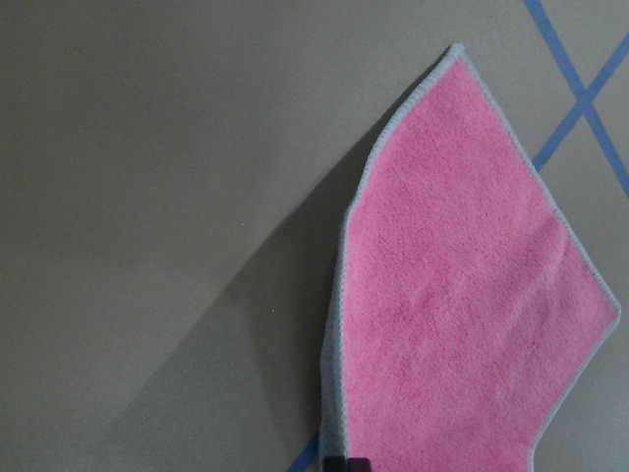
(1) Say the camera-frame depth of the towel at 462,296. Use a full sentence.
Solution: The camera is separated from the towel at 462,296 by 27.2 centimeters.
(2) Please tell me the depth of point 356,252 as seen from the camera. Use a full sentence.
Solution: The depth of point 356,252 is 23.6 centimeters.
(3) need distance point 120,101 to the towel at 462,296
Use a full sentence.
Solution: Taking depth into account, point 120,101 and the towel at 462,296 are 20.9 centimeters apart.
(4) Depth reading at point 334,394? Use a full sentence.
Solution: The camera sees point 334,394 at a depth of 22.8 centimeters.
